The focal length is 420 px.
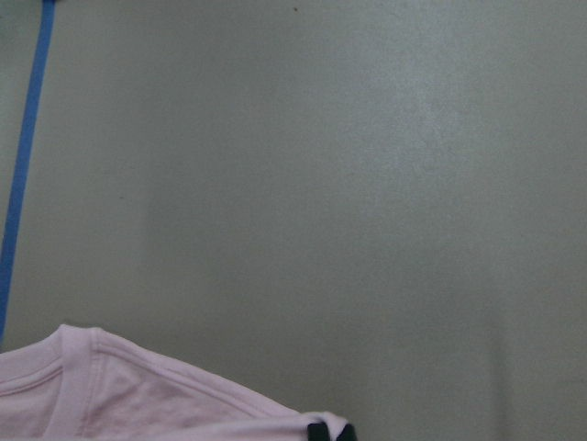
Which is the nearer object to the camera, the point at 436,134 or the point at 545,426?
the point at 545,426

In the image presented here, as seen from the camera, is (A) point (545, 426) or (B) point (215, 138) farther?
(B) point (215, 138)

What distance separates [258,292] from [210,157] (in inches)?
3.72

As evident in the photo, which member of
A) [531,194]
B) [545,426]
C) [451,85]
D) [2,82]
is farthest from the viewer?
[2,82]

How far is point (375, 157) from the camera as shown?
27.2cm

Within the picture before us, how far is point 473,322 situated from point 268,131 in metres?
0.172

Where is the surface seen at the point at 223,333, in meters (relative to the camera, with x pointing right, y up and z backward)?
(-0.043, -0.068, -0.254)

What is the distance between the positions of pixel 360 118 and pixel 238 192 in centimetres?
9.4

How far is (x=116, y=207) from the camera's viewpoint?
10.96 inches

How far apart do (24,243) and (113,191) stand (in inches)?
2.65

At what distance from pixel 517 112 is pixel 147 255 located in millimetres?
253

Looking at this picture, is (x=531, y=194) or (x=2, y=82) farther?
(x=2, y=82)

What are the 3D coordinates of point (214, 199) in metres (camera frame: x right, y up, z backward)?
(-0.052, 0.012, -0.274)

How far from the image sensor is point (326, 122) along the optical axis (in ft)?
0.918

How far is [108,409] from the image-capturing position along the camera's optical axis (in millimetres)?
250

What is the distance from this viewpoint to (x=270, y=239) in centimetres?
26.5

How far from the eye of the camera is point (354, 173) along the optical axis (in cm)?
27.0

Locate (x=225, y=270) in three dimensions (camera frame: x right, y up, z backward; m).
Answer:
(-0.043, -0.032, -0.263)

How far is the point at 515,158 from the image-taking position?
26.4 centimetres

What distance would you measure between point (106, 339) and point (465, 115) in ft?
0.870

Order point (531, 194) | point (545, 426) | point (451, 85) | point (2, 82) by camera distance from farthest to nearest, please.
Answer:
point (2, 82)
point (451, 85)
point (531, 194)
point (545, 426)

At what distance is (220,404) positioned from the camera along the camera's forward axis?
0.243 metres

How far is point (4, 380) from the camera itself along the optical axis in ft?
0.850
